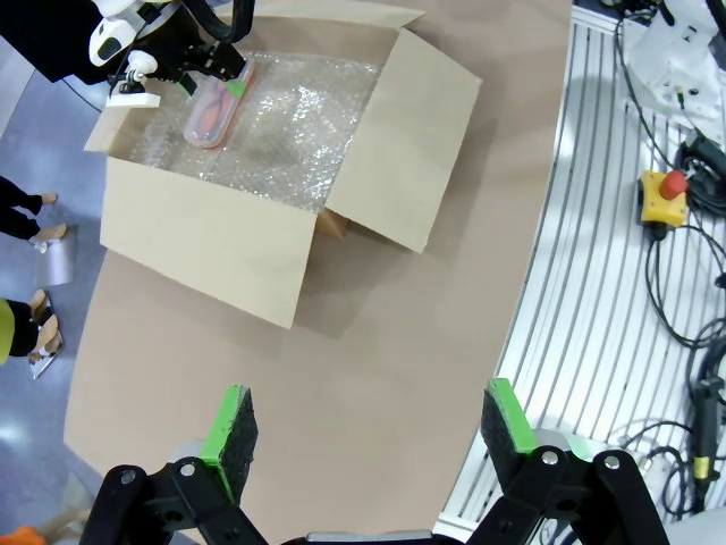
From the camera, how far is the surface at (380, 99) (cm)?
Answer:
Maybe 41 centimeters.
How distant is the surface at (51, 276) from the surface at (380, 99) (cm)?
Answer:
Best guess: 207 centimeters.
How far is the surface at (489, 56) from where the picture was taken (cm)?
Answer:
Close to 51 centimeters.
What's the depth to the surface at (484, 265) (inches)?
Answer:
It's roughly 18 inches from the lens.
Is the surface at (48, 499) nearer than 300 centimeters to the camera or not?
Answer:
Yes
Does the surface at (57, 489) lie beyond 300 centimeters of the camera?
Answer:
No
